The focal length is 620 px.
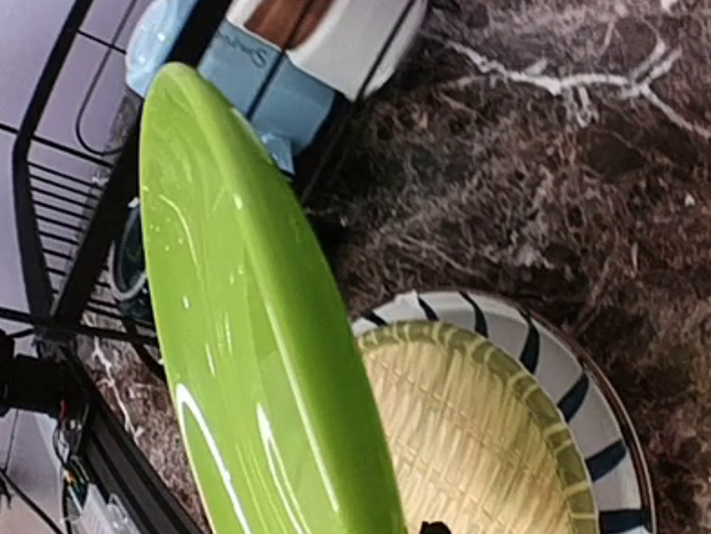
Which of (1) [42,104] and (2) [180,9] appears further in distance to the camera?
(1) [42,104]

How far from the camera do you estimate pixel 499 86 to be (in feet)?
0.997

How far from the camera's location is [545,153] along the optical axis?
0.898 feet

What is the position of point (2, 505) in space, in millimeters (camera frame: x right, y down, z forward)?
(-541, 367, 804)

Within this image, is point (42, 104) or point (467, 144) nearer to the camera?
point (467, 144)

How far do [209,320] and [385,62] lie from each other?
7.80 inches

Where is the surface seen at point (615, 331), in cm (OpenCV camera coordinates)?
(10.2, 2.6, 22.9)

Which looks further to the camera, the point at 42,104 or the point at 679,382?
the point at 42,104

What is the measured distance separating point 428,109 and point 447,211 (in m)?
0.066

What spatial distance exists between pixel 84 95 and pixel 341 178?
0.574 meters

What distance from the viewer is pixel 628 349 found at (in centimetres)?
22.3

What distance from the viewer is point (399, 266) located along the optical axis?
0.326 metres

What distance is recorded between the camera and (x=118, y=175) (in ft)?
0.772

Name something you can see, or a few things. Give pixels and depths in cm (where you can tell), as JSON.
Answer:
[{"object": "lime-green plate", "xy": [249, 342]}, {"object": "black-and-white striped plate", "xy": [619, 494], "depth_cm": 18.6}, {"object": "light blue mug", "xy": [222, 60], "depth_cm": 31.7}]

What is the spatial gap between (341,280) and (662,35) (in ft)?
0.709

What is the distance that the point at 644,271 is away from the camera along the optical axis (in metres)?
0.226

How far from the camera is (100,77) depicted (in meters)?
0.789

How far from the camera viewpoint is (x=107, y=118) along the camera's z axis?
0.810 metres
